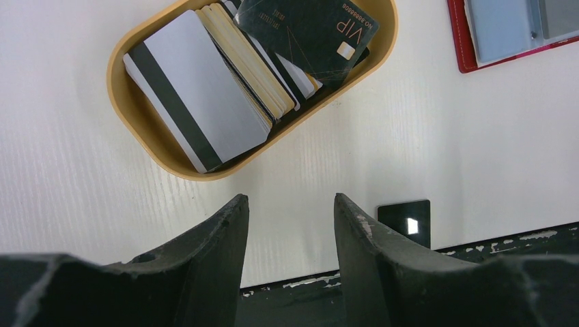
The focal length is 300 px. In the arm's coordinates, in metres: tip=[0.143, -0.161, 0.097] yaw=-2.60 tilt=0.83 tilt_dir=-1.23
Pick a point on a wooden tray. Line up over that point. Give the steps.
Wooden tray: at (131, 105)
Going straight down, the gripper lands at: (266, 179)
Gap right in the picture ≈ -0.089 m
Gap up in the picture ≈ 0.054 m
Picture right, in the arm's axes = (cos(yaw), sin(yaw)) = (cos(-2.60), sin(-2.60)) = (-0.857, -0.516)
Picture up, in the arm's axes = (-sin(yaw), cos(yaw)) = (0.516, -0.857)
Move = gap right * picture right + gap up * picture up = -0.089 * (-0.857, -0.516) + 0.054 * (0.516, -0.857) = (0.104, 0.000) m
Target = tip + move = (0.143, -0.161) + (0.104, 0.000) = (0.247, -0.161) m
Length of the move = sqrt(0.104^2 + 0.000^2) = 0.104 m
Lined up to begin with (within 0.02 m)? 0.104 >= 0.02, so no
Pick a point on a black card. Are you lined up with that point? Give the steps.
Black card: at (318, 32)
Going straight down, the gripper lands at: (266, 179)
Gap right in the picture ≈ 0.031 m
Gap up in the picture ≈ 0.104 m
Picture right, in the arm's axes = (cos(yaw), sin(yaw)) = (cos(-2.60), sin(-2.60)) = (-0.857, -0.516)
Picture up, in the arm's axes = (-sin(yaw), cos(yaw)) = (0.516, -0.857)
Move = gap right * picture right + gap up * picture up = 0.031 * (-0.857, -0.516) + 0.104 * (0.516, -0.857) = (0.027, -0.105) m
Target = tip + move = (0.143, -0.161) + (0.027, -0.105) = (0.170, -0.266) m
Length of the move = sqrt(0.027^2 + (-0.105)^2) = 0.108 m
Lined up (within 0.02 m)? 0.108 >= 0.02, so no
